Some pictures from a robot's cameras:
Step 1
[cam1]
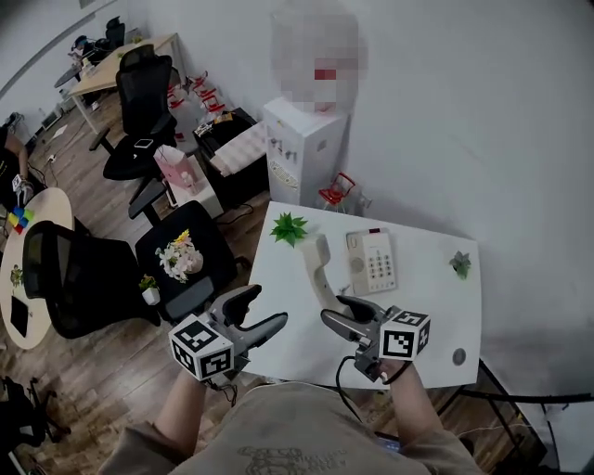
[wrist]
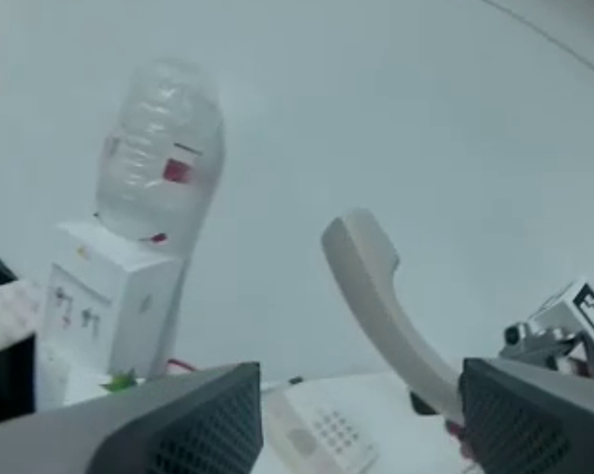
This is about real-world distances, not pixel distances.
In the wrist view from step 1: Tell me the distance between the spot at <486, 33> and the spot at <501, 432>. Around 1226 millimeters
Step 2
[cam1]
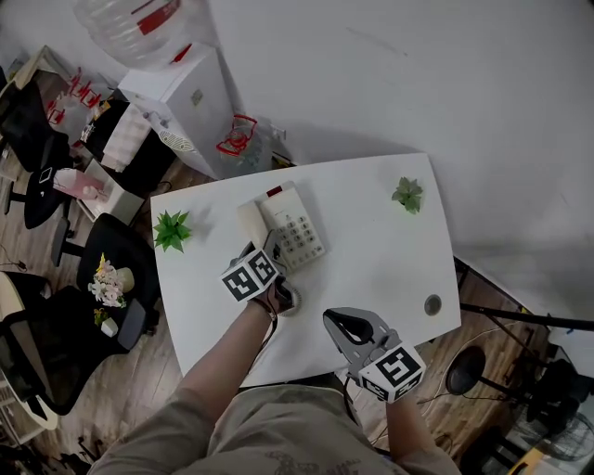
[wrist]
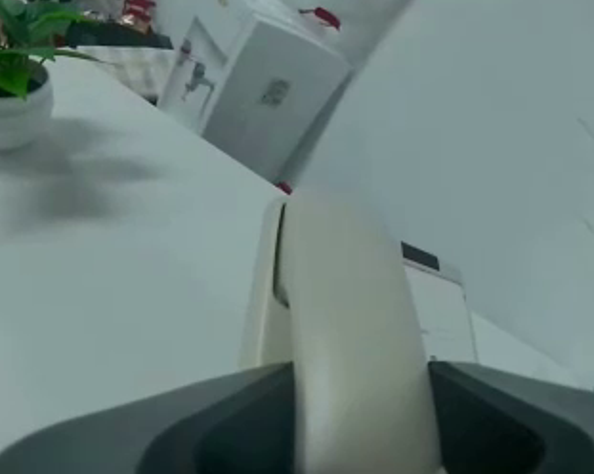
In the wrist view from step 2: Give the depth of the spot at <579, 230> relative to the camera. Around 346 millimeters
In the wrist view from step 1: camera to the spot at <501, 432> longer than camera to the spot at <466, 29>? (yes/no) No
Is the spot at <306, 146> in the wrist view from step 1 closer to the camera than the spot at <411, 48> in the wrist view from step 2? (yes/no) No
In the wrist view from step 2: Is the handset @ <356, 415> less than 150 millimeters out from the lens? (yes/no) Yes
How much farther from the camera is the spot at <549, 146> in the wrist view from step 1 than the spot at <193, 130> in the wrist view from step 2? 148 millimeters
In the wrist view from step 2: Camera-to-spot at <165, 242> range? Around 179 millimeters
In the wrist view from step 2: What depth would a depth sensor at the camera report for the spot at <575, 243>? Around 354 millimeters
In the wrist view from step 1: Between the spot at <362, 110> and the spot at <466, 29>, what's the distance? Around 522 millimeters
